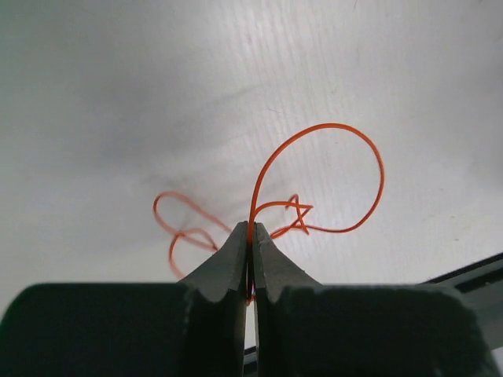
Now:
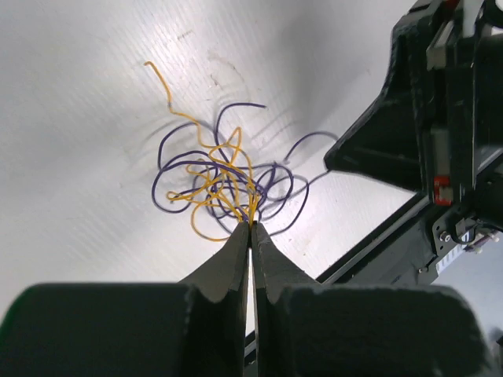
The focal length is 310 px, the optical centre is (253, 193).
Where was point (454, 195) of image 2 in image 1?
moved
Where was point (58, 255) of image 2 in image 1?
[244, 149]
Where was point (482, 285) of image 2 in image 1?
out of view
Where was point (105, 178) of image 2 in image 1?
[325, 77]
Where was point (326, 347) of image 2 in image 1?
on the gripper
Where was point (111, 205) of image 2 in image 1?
[316, 110]
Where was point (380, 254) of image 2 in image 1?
out of view
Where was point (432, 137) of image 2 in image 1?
out of view
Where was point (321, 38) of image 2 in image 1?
out of view
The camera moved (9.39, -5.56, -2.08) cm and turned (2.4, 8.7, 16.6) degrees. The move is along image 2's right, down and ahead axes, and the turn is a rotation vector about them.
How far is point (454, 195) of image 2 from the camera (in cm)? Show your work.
In image 1: it moved, so can't triangulate
Estimated depth ≈ 16.4 cm
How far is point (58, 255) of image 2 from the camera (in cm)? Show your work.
In image 1: (244, 149)
Lens distortion: small
Corrected for the turn = (244, 149) rotated by (-2.4, -8.7, -16.6) degrees = (187, 173)
Parallax in x = 187 - 58 = 129 px
Pixels from centre = 187 - 253 = -66 px
Depth = (focal length * move right - pixels from centre * move ahead) / parallax = (310 * 9.39 - (-66) * (-2.08)) / 129 = (2910.9 - 137.28) / 129 = 2773.62 / 129 = 21.5 cm
